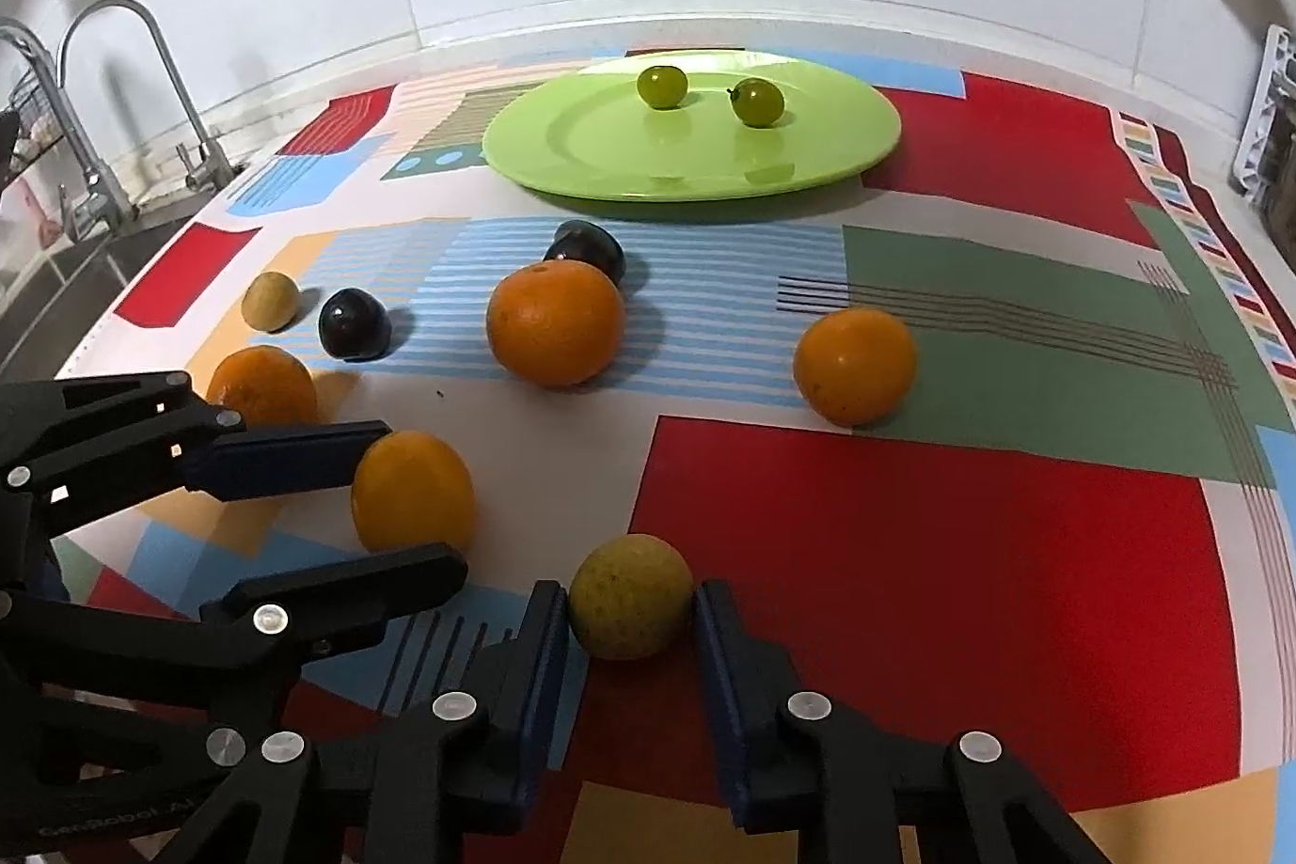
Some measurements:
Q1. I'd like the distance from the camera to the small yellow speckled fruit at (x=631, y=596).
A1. About 11 cm.

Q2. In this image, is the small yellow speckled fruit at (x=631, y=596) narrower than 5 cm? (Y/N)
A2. Y.

